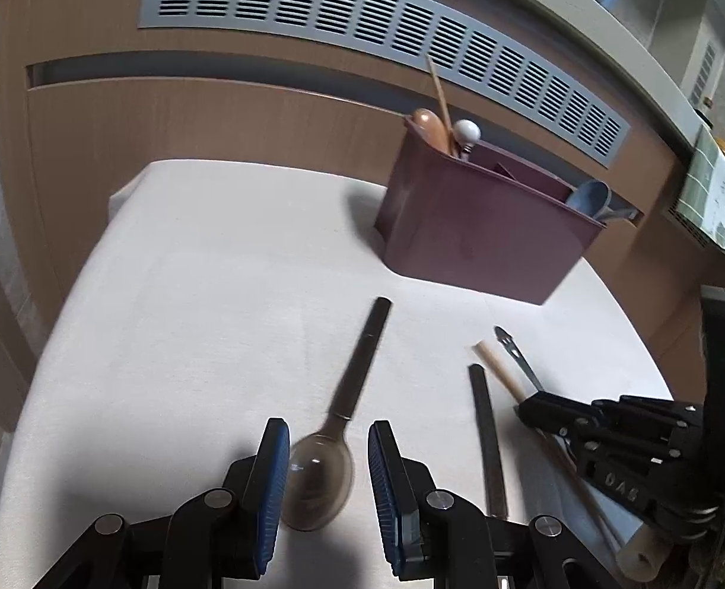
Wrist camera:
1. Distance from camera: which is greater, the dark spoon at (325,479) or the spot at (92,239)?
The spot at (92,239)
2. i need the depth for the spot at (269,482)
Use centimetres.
7.8 centimetres
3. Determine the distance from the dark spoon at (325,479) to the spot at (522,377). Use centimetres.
16.7 centimetres
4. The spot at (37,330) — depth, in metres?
0.404 metres
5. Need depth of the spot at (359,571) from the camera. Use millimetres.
121 millimetres
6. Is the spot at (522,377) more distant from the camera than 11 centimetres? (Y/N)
Y
